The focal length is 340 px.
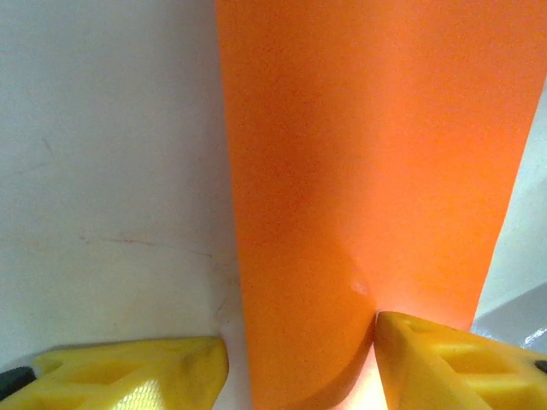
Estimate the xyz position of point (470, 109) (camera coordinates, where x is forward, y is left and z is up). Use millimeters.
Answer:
(73, -43, 21)

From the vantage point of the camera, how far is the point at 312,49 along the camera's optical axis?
0.198ft

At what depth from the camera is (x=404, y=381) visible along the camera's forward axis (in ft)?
0.244

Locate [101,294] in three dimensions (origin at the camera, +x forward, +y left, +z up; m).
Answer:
(0.069, 0.036, -0.019)

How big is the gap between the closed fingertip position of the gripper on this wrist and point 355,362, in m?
0.025

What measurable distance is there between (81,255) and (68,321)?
0.053 feet

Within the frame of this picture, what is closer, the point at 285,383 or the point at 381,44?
the point at 381,44

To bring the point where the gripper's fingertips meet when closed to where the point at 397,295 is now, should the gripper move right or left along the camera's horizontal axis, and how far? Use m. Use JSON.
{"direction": "right", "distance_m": 0.033}

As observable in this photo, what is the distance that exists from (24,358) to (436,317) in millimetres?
109

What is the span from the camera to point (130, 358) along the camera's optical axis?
68mm

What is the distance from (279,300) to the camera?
0.256 ft

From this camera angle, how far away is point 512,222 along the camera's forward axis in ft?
0.327

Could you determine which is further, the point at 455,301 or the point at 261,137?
the point at 455,301

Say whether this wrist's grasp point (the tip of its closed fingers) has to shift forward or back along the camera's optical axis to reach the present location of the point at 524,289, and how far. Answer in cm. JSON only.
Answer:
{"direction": "forward", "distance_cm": 2.4}

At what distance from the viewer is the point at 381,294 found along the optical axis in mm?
89

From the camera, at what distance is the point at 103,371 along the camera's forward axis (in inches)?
2.63

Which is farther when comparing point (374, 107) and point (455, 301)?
point (455, 301)

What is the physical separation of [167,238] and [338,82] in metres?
0.045

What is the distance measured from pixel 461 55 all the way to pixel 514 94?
0.020 meters

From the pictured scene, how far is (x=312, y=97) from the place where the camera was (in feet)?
0.207

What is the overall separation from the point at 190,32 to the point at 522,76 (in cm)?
7.3

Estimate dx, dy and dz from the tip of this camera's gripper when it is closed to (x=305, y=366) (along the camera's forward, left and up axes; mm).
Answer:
(-5, -7, -8)

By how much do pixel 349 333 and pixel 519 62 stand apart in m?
0.076

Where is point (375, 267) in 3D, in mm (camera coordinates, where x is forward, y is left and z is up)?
(84, -26, -16)

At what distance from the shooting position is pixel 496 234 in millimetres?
100
